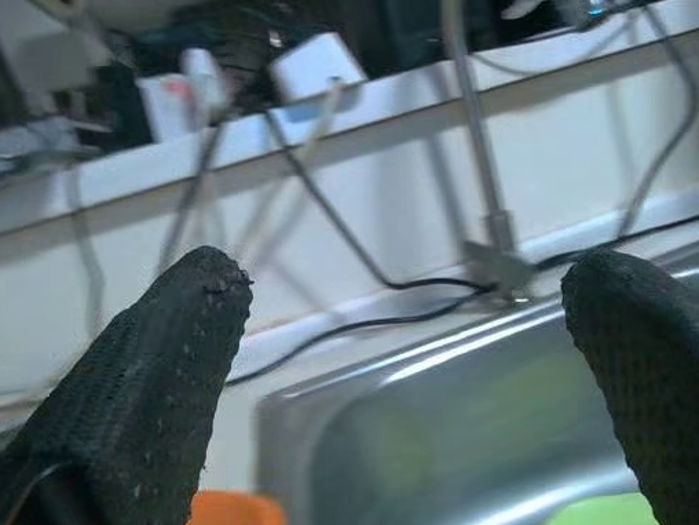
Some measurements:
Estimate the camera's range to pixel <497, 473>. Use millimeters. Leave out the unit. 516
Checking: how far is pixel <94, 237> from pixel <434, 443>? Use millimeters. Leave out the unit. 360
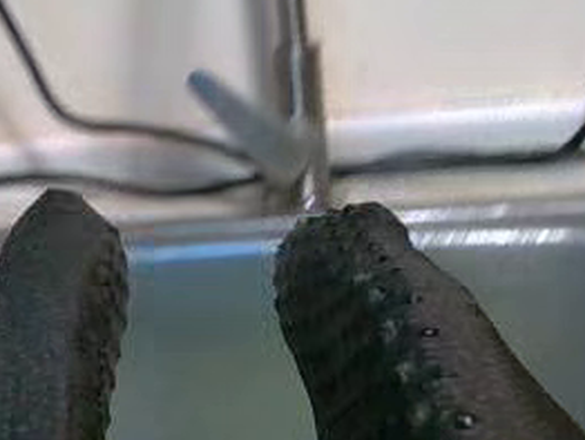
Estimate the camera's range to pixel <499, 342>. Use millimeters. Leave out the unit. 78
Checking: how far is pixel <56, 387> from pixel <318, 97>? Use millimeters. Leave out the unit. 415
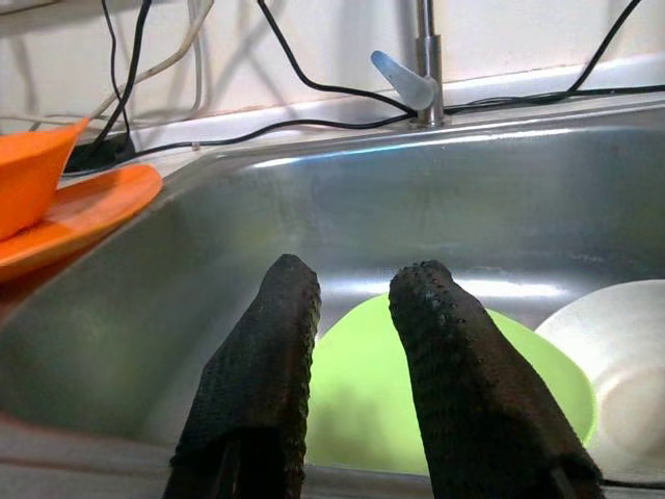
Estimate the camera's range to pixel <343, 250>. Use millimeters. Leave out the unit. 477
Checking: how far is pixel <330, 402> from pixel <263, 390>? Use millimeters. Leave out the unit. 305
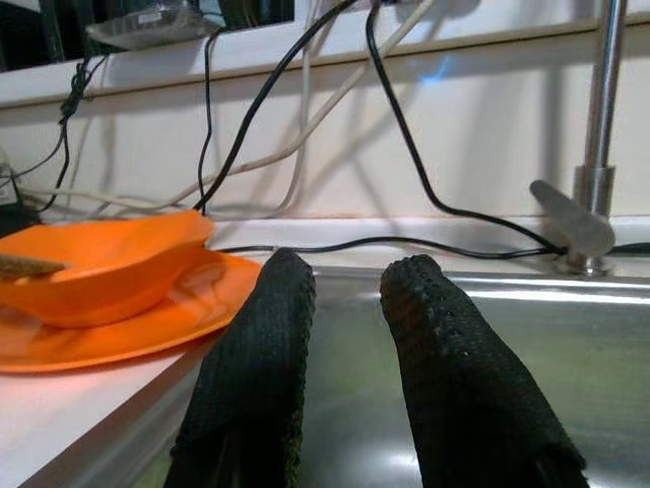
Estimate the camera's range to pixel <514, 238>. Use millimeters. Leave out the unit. 396
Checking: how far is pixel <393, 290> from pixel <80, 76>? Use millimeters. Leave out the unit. 503
